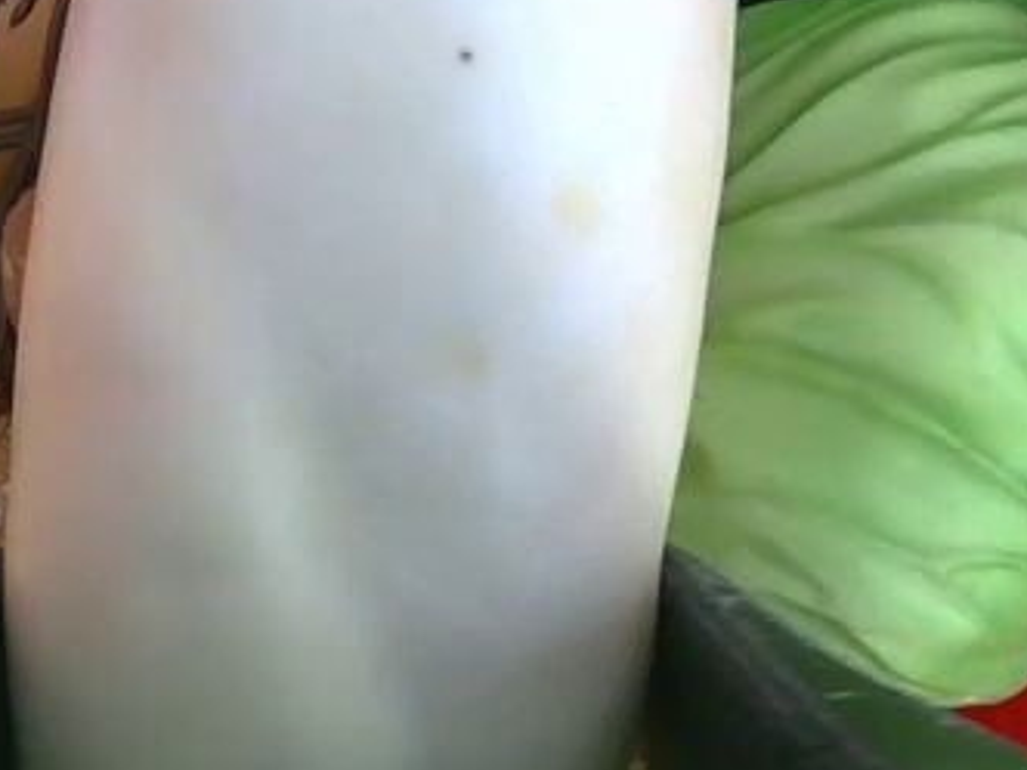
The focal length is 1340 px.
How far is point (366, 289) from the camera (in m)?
0.106
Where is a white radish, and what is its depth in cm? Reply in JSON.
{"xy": [378, 196], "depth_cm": 10.5}
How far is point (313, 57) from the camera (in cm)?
10.4
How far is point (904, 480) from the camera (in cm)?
14.3
